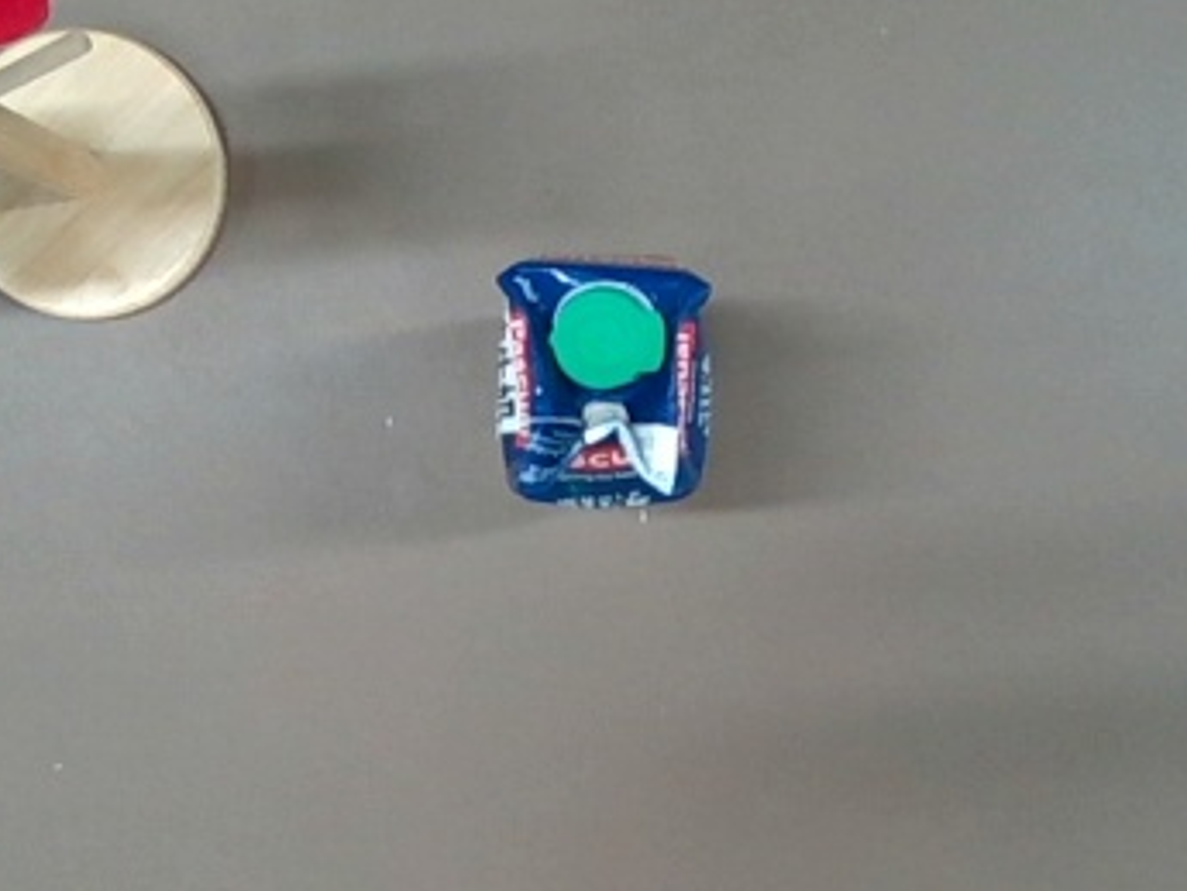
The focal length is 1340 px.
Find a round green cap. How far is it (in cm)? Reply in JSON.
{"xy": [607, 328], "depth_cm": 41.5}
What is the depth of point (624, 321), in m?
0.41
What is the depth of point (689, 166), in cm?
59.1
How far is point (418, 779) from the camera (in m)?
0.63
